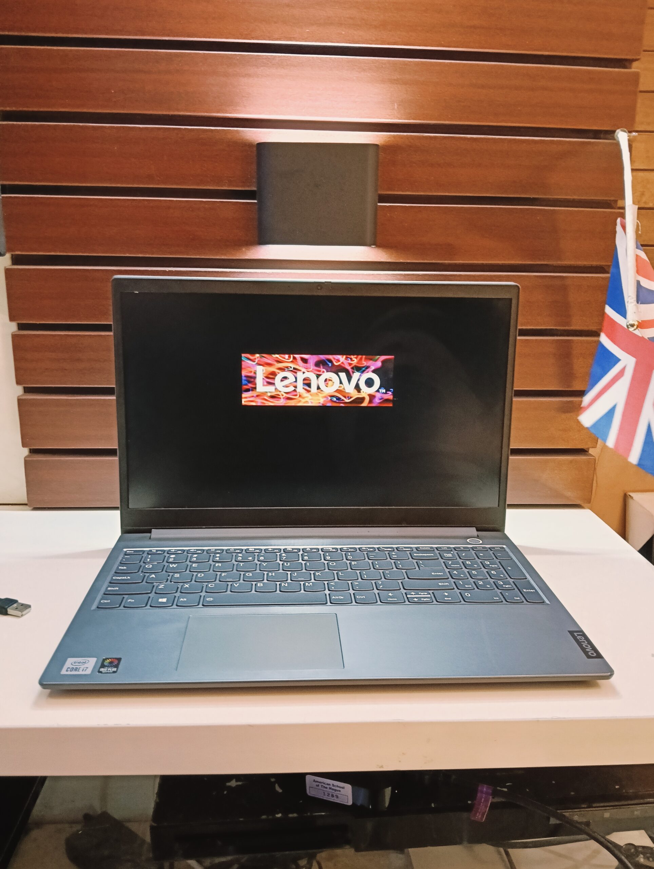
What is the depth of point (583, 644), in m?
0.467
